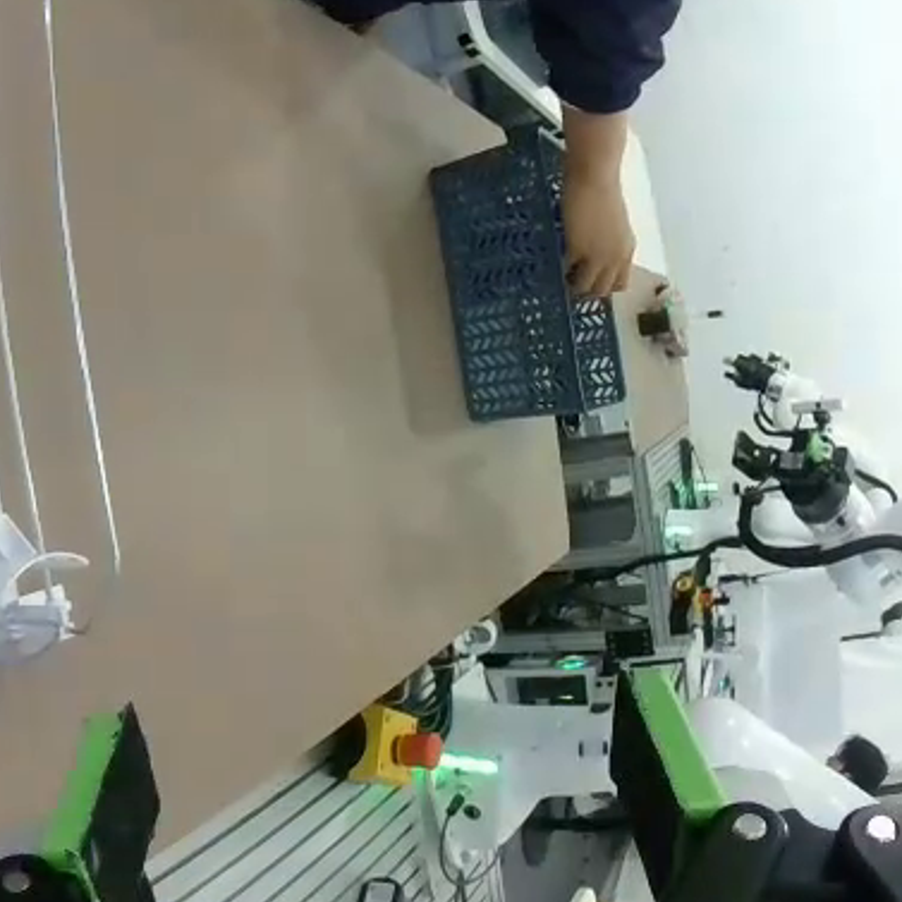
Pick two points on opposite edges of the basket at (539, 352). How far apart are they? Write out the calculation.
Real span ≈ 27.7 cm
Edge pixels: (505, 148), (549, 414)
Span in pixels = √((549 − 505)² + (414 − 148)²) = 270 px
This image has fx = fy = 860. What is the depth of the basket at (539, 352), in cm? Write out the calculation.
Distance from the camera = focal length × real span / span in pixels = 860 × 27.7 / 270 = 88.2 cm
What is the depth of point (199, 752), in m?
0.487
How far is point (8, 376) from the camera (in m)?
0.396
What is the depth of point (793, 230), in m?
3.995
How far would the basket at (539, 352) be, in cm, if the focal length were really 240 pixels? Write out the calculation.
Distance from the camera = focal length × real span / span in pixels = 240 × 27.7 / 270 = 24.6 cm
